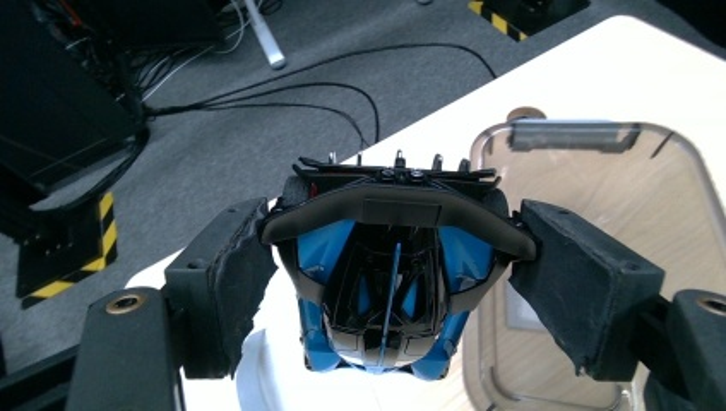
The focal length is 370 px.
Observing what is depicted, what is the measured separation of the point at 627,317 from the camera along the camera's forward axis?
67mm

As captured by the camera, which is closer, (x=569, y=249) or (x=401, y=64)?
(x=569, y=249)

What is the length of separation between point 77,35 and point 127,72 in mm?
242

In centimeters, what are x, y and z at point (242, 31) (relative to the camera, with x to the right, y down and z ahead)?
(-60.8, -87.7, 186.2)

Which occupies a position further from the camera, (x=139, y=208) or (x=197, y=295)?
(x=139, y=208)

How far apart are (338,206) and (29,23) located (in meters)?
1.570

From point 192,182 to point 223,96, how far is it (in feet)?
1.479

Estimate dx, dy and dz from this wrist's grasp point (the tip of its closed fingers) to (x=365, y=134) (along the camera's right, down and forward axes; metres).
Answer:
(0.000, -0.269, 1.250)

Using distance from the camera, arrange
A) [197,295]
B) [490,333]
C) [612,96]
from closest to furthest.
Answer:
[197,295]
[490,333]
[612,96]

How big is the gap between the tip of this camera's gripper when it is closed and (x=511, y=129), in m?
0.246

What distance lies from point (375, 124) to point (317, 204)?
133.6cm

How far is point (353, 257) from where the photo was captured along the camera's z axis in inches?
3.58

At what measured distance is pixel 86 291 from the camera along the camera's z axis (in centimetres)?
123.6

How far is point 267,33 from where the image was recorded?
1725 millimetres

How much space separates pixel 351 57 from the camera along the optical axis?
160.8cm

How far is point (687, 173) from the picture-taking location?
0.910 ft

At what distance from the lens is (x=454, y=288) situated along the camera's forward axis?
3.59 inches

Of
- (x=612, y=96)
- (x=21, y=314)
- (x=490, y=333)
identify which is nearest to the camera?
(x=490, y=333)

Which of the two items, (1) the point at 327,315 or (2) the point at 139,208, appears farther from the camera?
(2) the point at 139,208

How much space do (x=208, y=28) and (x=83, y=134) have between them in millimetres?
710

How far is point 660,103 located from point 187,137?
1.548 metres

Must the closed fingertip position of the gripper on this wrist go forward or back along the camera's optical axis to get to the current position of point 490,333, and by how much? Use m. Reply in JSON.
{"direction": "forward", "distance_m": 0.239}

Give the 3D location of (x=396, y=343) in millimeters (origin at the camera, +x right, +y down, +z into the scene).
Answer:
(9, 36, 97)

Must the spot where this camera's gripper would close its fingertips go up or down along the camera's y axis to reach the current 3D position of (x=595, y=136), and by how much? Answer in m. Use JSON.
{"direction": "up", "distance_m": 0.066}

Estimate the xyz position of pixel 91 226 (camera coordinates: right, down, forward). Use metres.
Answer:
(-1.004, 0.078, 1.364)

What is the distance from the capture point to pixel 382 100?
143.9 centimetres

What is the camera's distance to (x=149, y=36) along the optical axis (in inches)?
70.37
